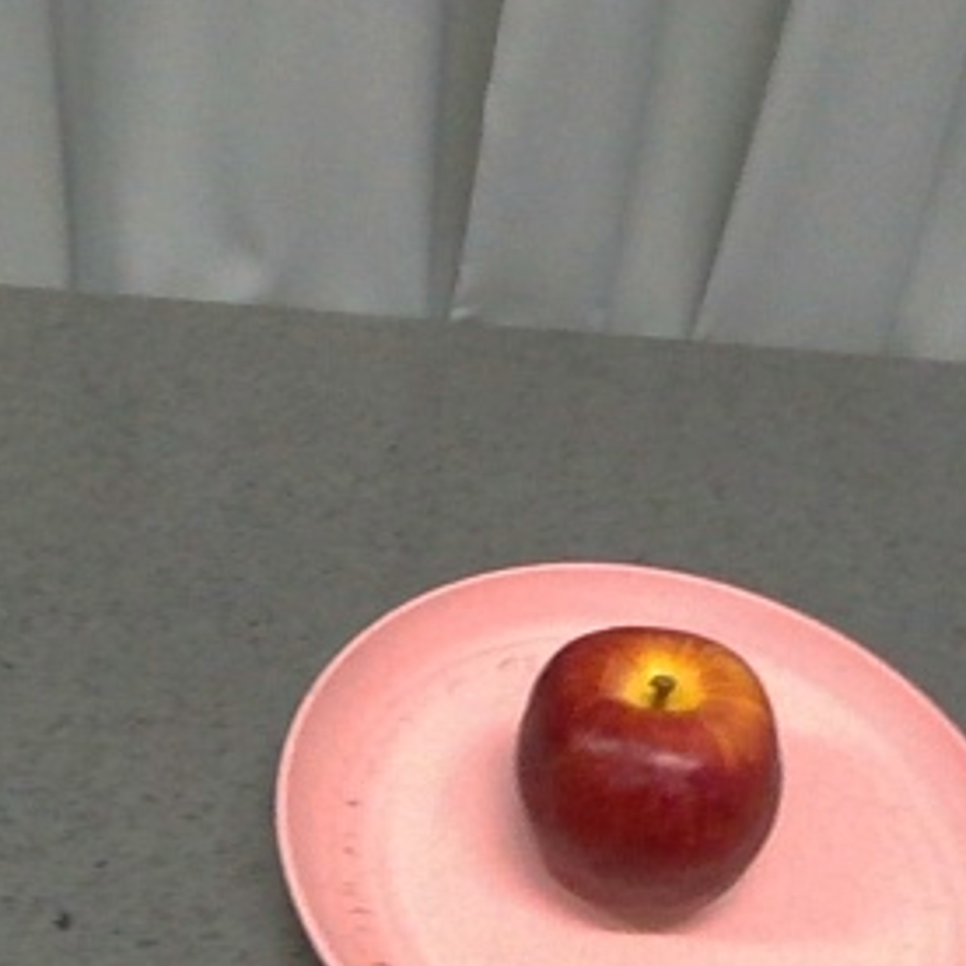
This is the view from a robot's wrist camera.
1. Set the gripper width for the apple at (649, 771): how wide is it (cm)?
7.2 cm, roughly.
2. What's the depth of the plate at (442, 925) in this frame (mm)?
Estimated at 411 mm.
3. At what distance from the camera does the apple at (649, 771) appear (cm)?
Roughly 38.1 cm.
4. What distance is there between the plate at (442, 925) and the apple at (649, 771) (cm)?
About 8.2 cm.
